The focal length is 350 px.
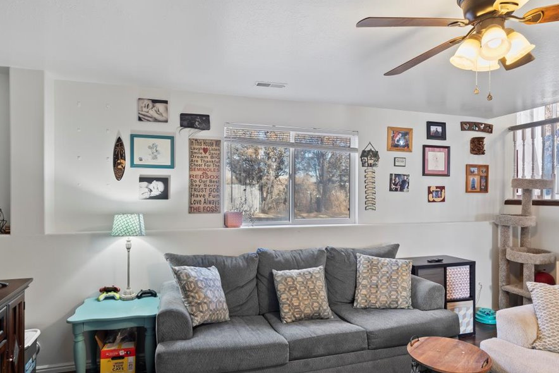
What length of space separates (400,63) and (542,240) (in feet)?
10.1

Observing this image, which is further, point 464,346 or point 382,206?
point 382,206

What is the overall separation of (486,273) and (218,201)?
11.1 ft

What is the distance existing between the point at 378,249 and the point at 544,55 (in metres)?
2.03

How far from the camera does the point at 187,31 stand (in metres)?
2.06

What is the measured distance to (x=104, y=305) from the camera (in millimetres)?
2626

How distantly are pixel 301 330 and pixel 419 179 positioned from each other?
8.34ft

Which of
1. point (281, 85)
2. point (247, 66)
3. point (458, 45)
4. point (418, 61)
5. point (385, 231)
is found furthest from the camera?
point (385, 231)

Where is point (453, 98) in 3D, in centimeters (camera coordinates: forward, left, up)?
(357, -177, 89)

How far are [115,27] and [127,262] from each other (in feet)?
6.18

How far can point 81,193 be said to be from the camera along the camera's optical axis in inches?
119

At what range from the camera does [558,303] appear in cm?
228

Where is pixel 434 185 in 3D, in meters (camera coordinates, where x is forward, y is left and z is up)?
(4.28, -1.90, 0.01)

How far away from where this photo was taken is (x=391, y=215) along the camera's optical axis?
410cm

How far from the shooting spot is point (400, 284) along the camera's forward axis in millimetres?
3068

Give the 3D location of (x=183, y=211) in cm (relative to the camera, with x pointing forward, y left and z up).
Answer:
(333, 93, -24)

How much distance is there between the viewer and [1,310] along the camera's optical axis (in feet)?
5.97

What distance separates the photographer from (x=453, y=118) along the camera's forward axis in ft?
14.3

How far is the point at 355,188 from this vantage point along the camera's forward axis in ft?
13.0

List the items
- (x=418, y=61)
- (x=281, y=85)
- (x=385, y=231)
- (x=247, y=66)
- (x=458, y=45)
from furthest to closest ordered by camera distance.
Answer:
1. (x=385, y=231)
2. (x=281, y=85)
3. (x=247, y=66)
4. (x=458, y=45)
5. (x=418, y=61)

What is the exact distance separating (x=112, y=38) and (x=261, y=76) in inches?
45.6

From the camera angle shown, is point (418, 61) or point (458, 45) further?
point (458, 45)

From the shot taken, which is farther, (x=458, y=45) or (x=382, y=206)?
(x=382, y=206)
